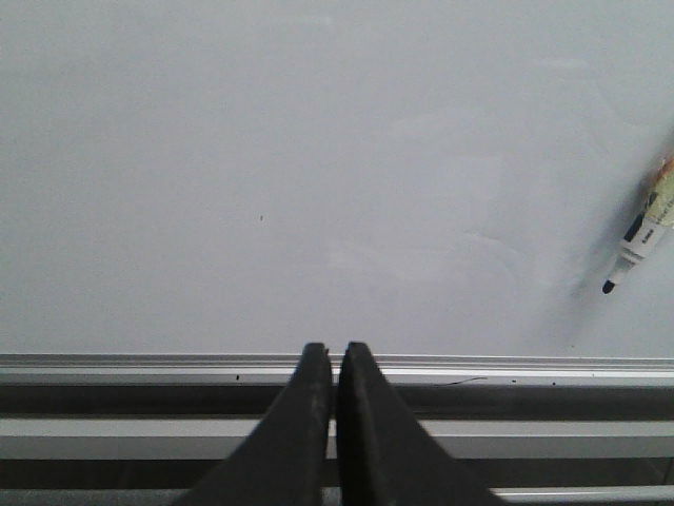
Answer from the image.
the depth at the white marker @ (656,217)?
That's 0.280 m.
